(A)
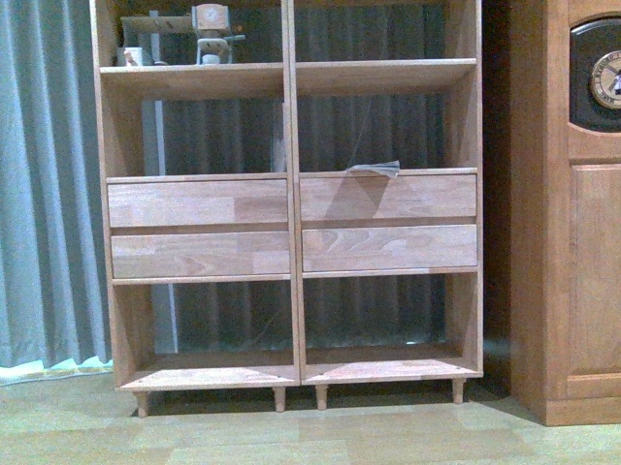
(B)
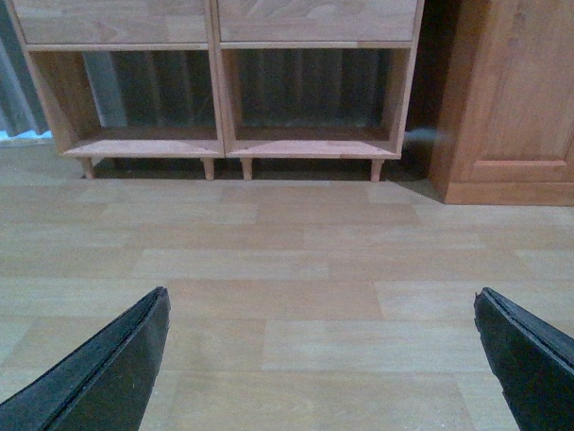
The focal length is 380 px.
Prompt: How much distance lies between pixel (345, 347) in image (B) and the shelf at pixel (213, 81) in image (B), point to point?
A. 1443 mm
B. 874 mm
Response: B.

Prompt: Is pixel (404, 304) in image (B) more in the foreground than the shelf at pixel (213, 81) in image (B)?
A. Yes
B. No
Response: A.

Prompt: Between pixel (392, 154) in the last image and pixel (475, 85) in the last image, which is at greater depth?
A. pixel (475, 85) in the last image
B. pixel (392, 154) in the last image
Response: B.

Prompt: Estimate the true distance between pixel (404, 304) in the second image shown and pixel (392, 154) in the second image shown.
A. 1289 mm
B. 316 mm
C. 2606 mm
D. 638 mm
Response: D.

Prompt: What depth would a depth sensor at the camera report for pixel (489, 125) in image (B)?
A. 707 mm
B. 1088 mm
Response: B.

